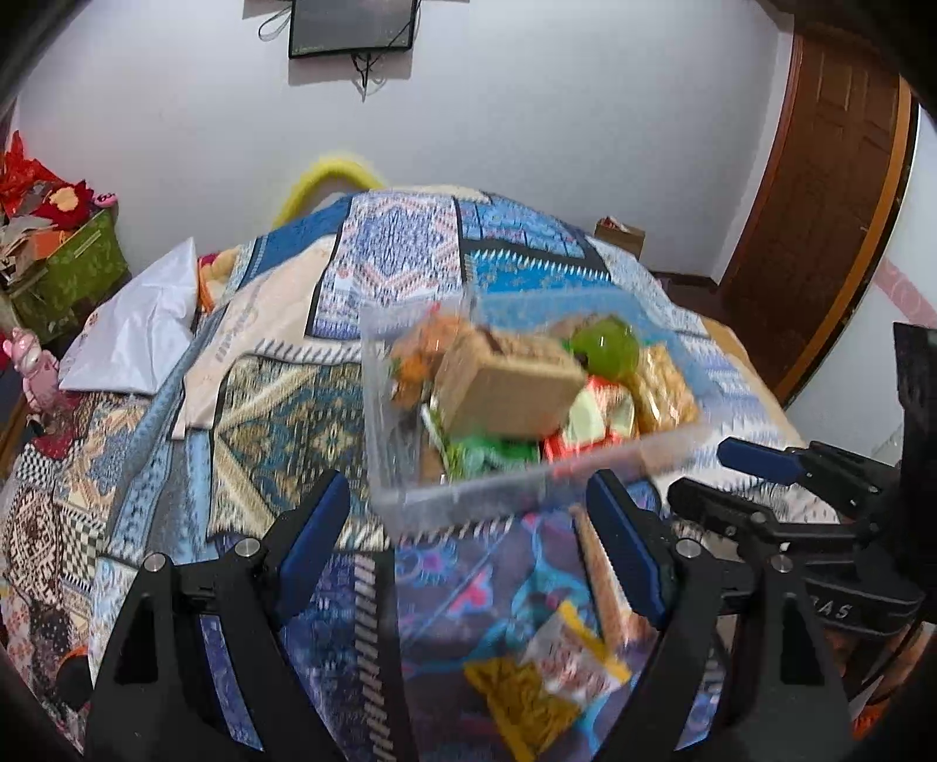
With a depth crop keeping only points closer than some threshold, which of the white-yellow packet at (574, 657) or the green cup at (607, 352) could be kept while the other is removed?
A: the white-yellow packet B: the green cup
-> A
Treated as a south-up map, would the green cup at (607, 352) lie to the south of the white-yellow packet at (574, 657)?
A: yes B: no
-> A
